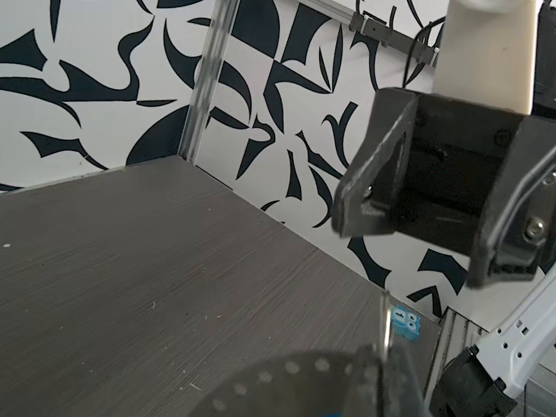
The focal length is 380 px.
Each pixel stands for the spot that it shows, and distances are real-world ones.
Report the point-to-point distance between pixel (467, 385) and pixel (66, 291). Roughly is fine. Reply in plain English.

Straight line: 535 mm.

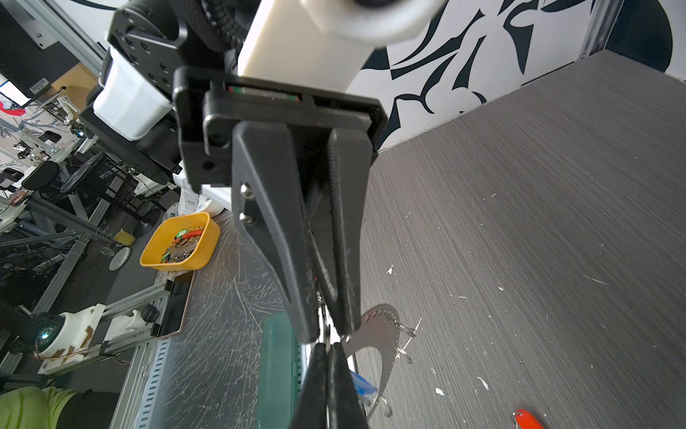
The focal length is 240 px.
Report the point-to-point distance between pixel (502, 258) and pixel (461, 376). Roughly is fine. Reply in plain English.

Straight line: 191 mm.

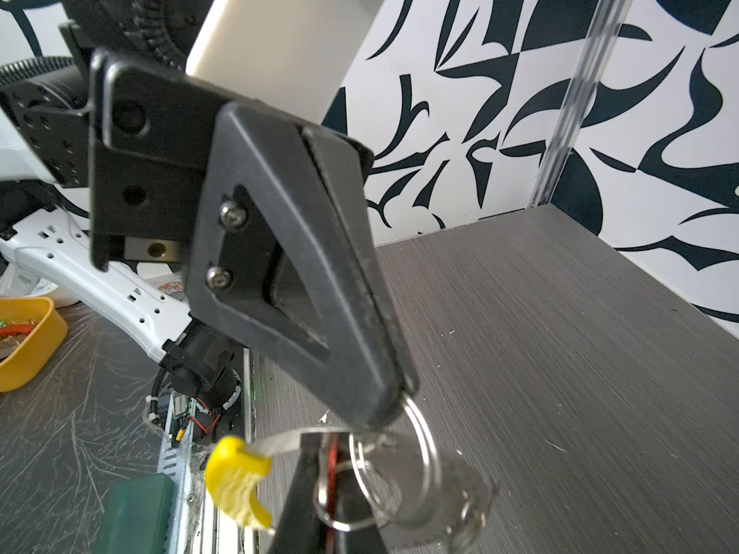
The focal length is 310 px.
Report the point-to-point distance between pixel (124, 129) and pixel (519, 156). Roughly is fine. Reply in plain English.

Straight line: 825 mm.

